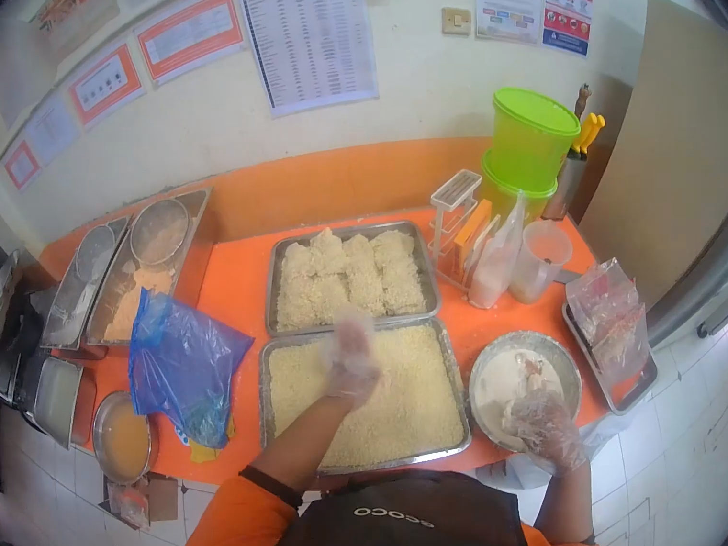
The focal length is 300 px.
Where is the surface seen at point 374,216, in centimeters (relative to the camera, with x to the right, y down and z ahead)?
(3.0, -15.8, 81.9)

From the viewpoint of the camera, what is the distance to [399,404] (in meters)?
0.491

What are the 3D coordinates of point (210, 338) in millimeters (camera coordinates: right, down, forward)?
(-328, 140, 556)

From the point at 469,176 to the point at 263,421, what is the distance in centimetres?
65.2

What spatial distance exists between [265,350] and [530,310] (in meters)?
0.595

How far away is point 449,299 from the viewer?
652 mm

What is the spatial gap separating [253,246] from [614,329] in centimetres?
93.5

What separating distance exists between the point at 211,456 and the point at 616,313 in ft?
2.905

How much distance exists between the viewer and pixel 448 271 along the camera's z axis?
0.688m

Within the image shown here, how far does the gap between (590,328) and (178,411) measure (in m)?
0.836

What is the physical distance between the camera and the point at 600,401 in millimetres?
537

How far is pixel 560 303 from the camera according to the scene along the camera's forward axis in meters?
0.596

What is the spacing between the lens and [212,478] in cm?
44.8

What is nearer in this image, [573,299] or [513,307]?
[573,299]

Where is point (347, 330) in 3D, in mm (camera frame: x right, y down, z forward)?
(-26, 94, 473)

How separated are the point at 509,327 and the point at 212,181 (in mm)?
926

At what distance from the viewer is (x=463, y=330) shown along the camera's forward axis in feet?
2.003

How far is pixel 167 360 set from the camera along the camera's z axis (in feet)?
1.574

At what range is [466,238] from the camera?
20.33 inches

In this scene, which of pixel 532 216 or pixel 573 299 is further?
pixel 532 216
